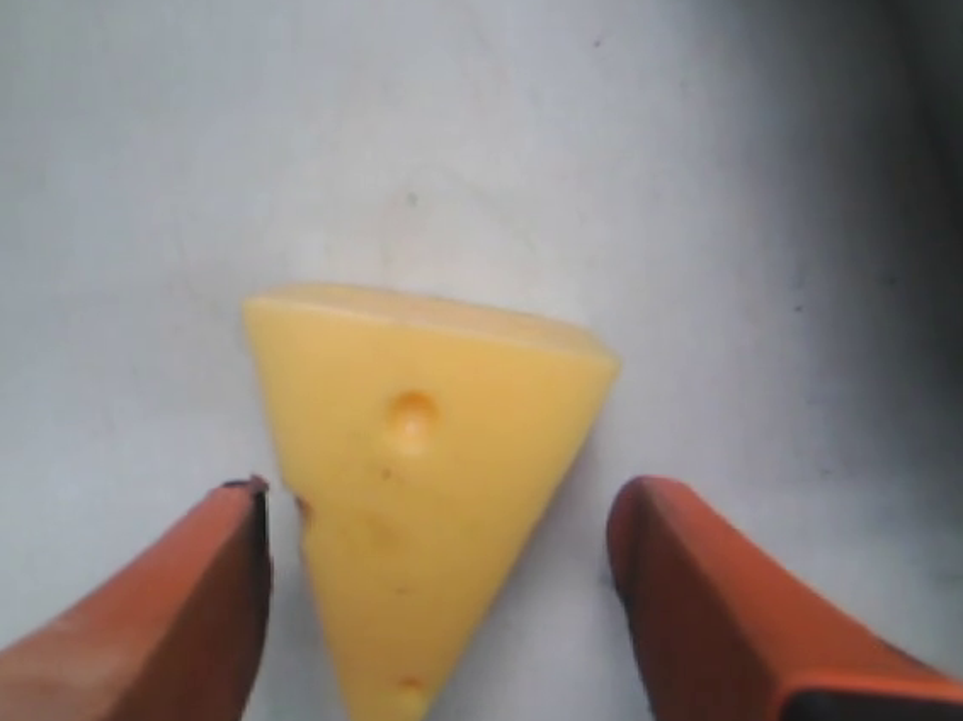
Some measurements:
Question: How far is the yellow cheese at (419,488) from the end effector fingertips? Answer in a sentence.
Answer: Distance from the claw tips to the yellow cheese at (419,488) is estimated at 13 millimetres.

